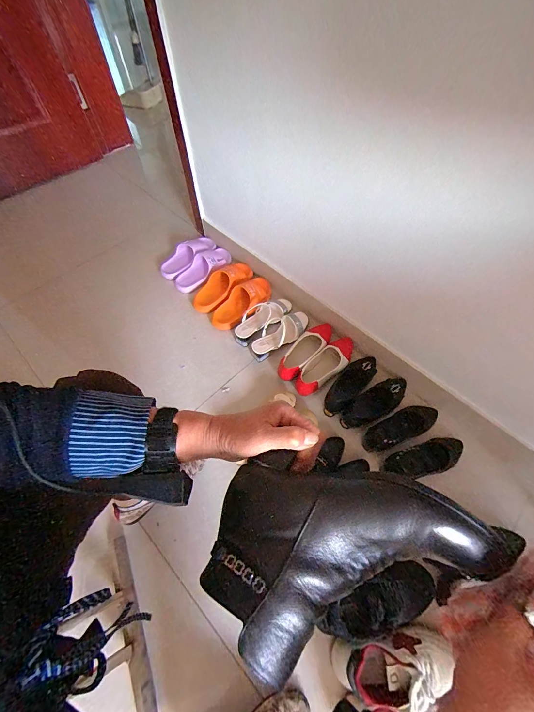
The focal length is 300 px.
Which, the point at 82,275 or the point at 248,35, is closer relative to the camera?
the point at 248,35

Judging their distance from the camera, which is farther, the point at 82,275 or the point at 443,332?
the point at 82,275

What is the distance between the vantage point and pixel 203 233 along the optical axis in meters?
1.216

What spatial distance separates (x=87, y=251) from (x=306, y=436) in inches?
51.83

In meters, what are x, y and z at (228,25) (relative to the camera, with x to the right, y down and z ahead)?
(-0.081, -0.696, 0.633)

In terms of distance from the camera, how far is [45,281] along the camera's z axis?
1.192 m

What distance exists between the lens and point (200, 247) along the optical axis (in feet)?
3.687

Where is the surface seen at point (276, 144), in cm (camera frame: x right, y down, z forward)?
(2.8, -61.2, 86.9)

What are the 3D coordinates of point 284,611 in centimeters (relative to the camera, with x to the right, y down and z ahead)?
(1.3, 19.5, 23.1)

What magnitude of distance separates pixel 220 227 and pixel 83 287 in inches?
24.62

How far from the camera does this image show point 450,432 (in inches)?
34.59

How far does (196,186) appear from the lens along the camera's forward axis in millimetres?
1089

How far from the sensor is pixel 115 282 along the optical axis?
124.8cm

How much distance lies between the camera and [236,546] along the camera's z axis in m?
0.259

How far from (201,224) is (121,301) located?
1.574 feet

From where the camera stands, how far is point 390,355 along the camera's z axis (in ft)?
3.503

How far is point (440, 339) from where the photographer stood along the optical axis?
101.1 centimetres

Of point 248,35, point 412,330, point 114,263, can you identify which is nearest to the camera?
point 248,35

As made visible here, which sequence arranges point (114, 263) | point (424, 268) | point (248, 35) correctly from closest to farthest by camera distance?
point (248, 35)
point (424, 268)
point (114, 263)

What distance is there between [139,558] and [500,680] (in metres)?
0.723

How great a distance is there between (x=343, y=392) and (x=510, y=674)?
0.678 meters

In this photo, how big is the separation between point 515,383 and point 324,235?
2.421ft

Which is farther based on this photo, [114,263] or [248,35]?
[114,263]
